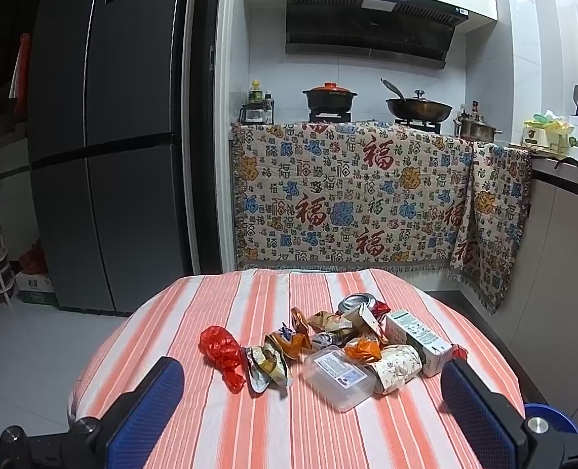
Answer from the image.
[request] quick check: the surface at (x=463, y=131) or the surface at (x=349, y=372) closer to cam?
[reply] That's the surface at (x=349, y=372).
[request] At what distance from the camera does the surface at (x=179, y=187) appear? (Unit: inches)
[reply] Roughly 44.3 in.
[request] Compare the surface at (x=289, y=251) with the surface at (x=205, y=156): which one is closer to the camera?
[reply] That would be the surface at (x=205, y=156).
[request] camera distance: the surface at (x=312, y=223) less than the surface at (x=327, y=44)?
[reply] yep
